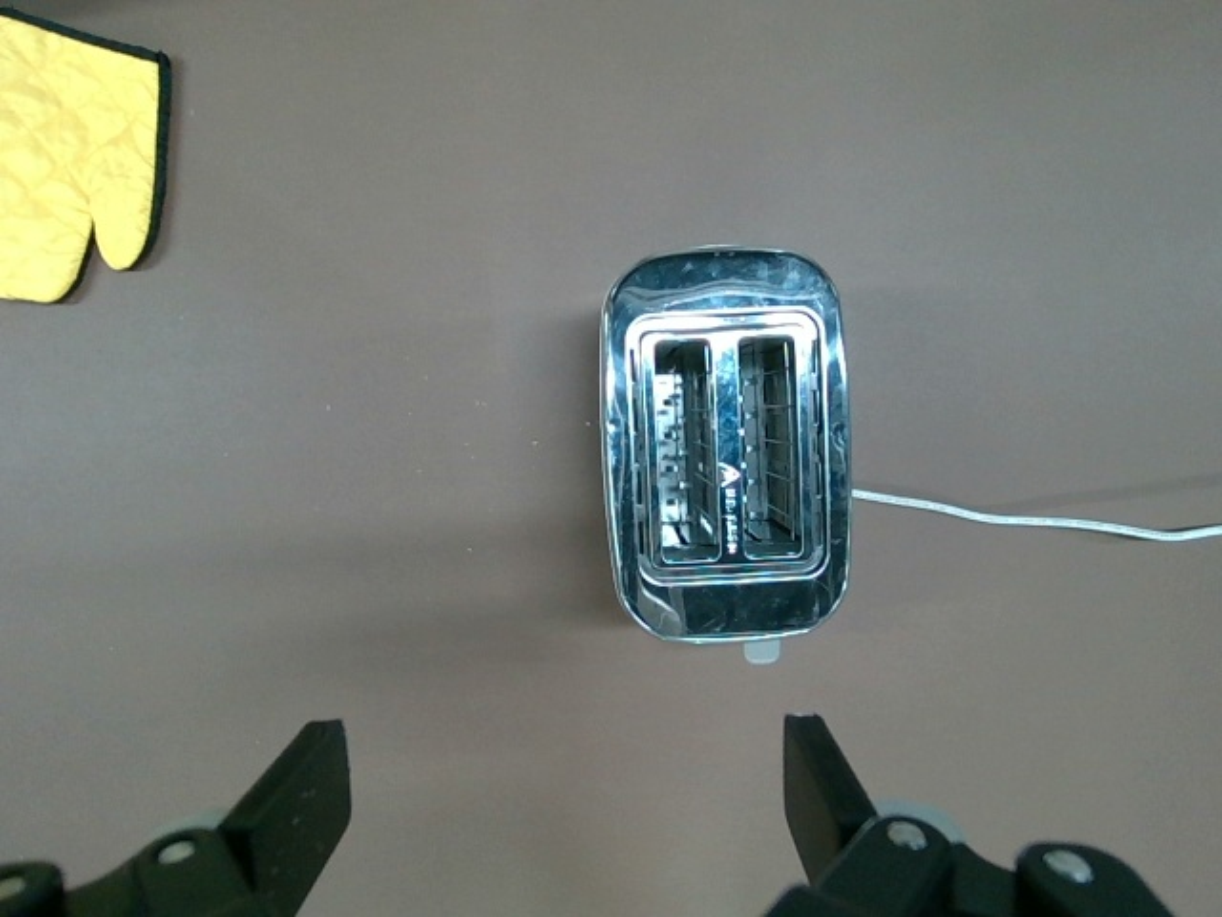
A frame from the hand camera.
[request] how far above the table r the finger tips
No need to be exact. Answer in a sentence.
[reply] I'd estimate 0.48 m.
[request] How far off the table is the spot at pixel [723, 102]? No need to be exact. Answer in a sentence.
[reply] It's 0.00 m up.
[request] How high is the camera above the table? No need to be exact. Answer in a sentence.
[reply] The camera is at 0.64 m.
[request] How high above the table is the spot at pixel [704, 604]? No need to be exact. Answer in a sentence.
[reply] Its height is 0.18 m.
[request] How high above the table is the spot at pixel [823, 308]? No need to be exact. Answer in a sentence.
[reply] Its height is 0.18 m.
